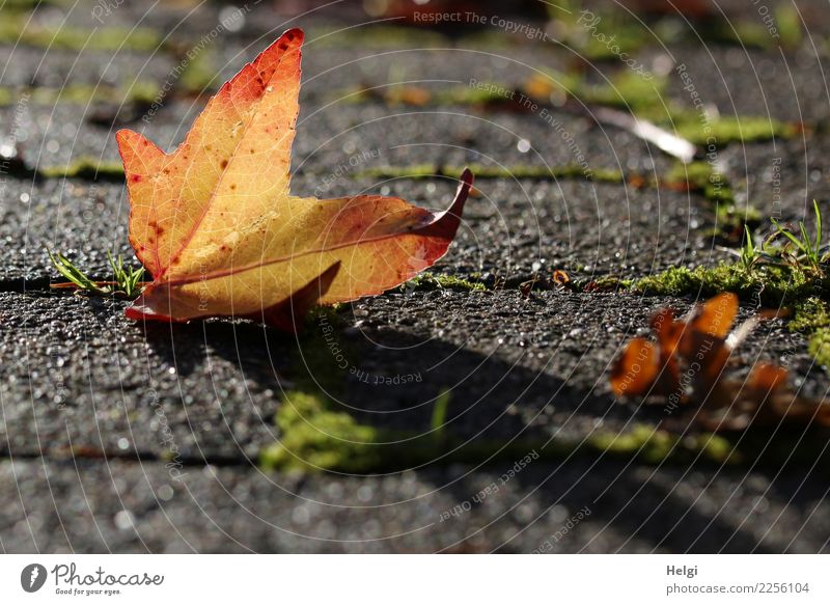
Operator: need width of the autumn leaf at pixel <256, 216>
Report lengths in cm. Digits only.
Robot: 7.8
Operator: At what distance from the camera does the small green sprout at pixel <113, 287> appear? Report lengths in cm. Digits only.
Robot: 41.2
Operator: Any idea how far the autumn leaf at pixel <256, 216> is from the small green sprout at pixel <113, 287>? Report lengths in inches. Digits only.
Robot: 2.1
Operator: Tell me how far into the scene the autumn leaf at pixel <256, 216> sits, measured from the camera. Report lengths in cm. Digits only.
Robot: 38.1
